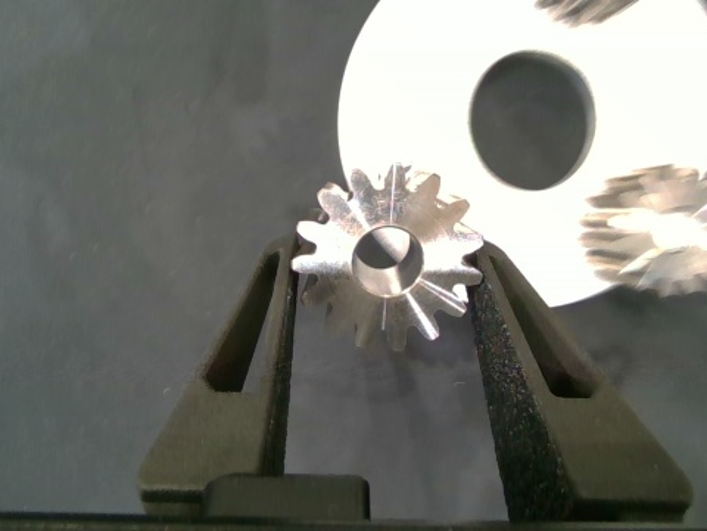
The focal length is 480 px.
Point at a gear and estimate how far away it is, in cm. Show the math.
Pixel: (410, 264)
Edges: (318, 192), (454, 315)
Span in the image = √((454 − 318)² + (315 − 192)²) = 183 px
Physical span ≈ 4.0 cm
Distance from the camera = focal length × physical span ÷ span in the image = 480 × 4.0 ÷ 183 = 10.5 cm
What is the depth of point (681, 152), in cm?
17.7
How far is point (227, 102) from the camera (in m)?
0.177
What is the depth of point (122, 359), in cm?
19.0
